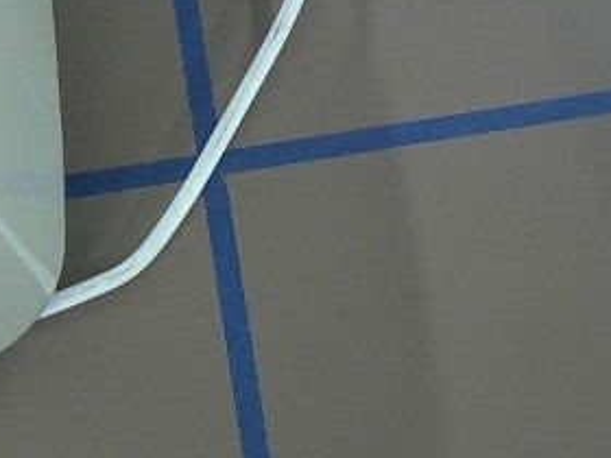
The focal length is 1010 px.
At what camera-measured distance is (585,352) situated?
407 millimetres

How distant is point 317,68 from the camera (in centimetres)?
42.3

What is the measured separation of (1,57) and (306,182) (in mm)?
148

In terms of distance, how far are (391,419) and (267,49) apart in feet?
0.505

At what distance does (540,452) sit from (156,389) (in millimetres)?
153

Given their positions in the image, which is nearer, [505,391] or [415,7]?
[505,391]

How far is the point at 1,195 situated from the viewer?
0.295 meters

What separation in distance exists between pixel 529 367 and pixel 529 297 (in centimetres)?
2.8

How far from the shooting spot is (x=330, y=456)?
0.397m

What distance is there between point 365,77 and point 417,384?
0.129 m

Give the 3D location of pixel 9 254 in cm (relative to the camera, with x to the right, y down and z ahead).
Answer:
(-9.1, 0.8, 32.2)

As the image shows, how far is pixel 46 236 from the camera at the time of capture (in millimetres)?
364

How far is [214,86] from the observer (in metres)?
0.420

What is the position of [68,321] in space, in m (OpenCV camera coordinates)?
(-0.091, 0.036, 0.402)

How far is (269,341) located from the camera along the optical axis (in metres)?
0.404

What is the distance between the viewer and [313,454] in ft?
1.301

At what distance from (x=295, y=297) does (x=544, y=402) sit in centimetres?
10.8

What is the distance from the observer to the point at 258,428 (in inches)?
15.66

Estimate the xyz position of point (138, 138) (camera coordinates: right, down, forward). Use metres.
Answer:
(-0.067, -0.037, 0.415)
